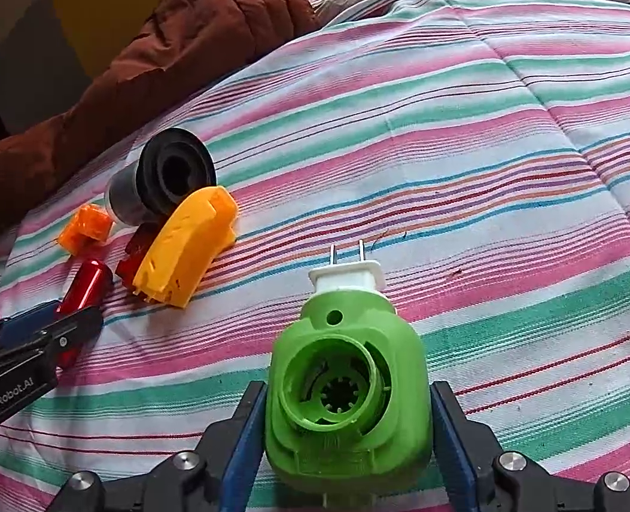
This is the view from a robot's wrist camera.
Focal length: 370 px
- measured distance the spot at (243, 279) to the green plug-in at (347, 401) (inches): 4
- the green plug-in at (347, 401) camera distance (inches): 4
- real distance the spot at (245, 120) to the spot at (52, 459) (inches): 11
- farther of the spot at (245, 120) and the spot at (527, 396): spot at (245, 120)
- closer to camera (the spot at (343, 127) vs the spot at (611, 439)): spot at (611, 439)
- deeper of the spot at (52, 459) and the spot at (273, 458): spot at (52, 459)
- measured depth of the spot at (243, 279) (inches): 7
